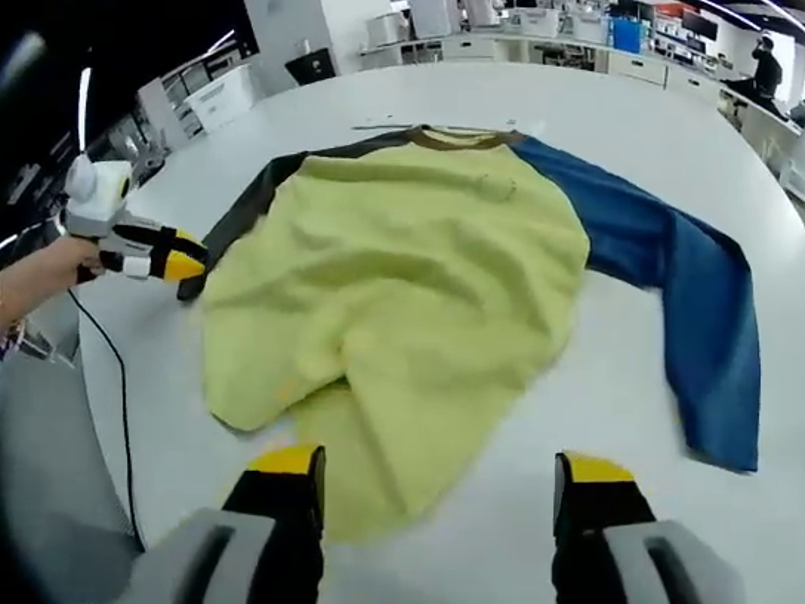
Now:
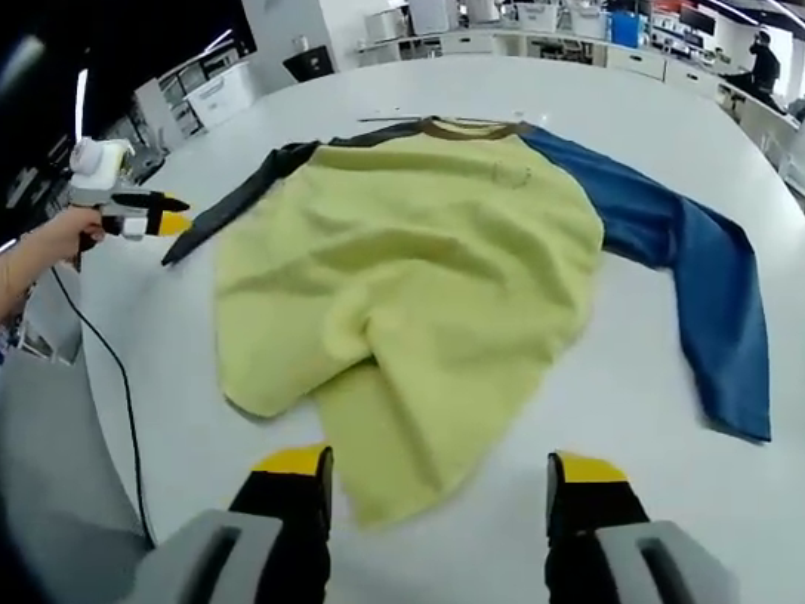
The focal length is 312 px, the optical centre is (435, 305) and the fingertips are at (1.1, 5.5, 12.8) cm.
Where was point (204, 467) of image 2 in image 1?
[192, 475]
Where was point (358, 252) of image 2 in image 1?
[338, 269]
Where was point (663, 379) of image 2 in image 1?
[645, 407]
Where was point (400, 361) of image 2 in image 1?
[370, 386]
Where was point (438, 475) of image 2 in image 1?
[404, 501]
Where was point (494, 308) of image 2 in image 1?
[469, 332]
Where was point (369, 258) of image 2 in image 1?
[348, 275]
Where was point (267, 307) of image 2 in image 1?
[249, 323]
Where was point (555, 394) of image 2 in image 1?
[528, 422]
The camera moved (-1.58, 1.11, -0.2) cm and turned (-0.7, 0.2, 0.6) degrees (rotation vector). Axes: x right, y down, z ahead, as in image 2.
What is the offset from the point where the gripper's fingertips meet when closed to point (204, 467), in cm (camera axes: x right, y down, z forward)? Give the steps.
Match in image 1: (192, 475)
Lens distortion: too large to triangulate
Depth by eye ≈ 13.9 cm
Right of the camera ≈ -14.8 cm
Down from the camera ≈ 10.3 cm
Offset = (right, down, depth) − fingertips = (-14.8, 10.3, 13.9) − (1.1, 5.5, 12.8) = (-15.9, 4.8, 1.1) cm
Between the fingers? no
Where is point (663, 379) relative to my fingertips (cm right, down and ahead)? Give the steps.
Match in image 1: (645, 407)
Lens distortion: too large to triangulate
Depth by eye ≈ 13.4 cm
Right of the camera ≈ 12.5 cm
Down from the camera ≈ 4.0 cm
Offset = (right, down, depth) − fingertips = (12.5, 4.0, 13.4) − (1.1, 5.5, 12.8) = (11.4, -1.5, 0.6) cm
Between the fingers? no
